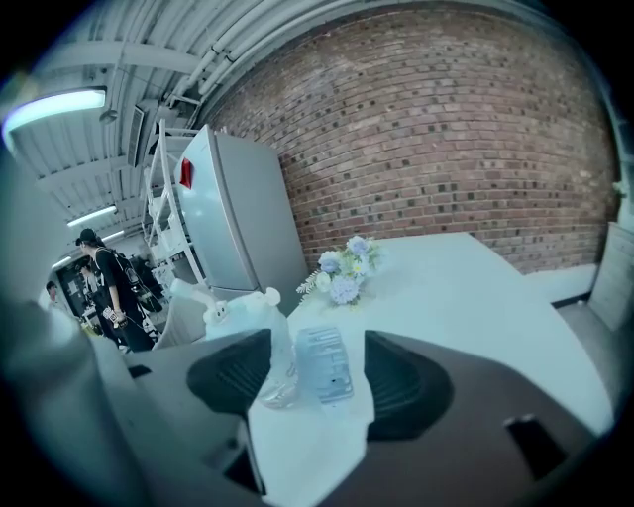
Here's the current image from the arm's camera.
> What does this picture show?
It shows a wide-angle view from a gripper over a white table with flowers and clear plastic items, in a room with a brick wall and a refrigerator.
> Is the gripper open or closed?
It is open.
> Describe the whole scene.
A gripper with two dark fingers reaches over a white table that holds a bunch of blue and white flowers and some clear plastic items. Behind the table are a tall grey refrigerator, a white shelving rack and a brick wall. People stand in the background on the left, under a white ceiling with pipes and strip lights.
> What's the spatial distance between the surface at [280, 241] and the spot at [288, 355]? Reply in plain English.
From the surface at [280, 241] to the spot at [288, 355] it is 845 mm.
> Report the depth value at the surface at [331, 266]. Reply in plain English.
From the lens, the surface at [331, 266] is about 355 mm away.
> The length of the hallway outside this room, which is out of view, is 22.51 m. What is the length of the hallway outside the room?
22.51 m
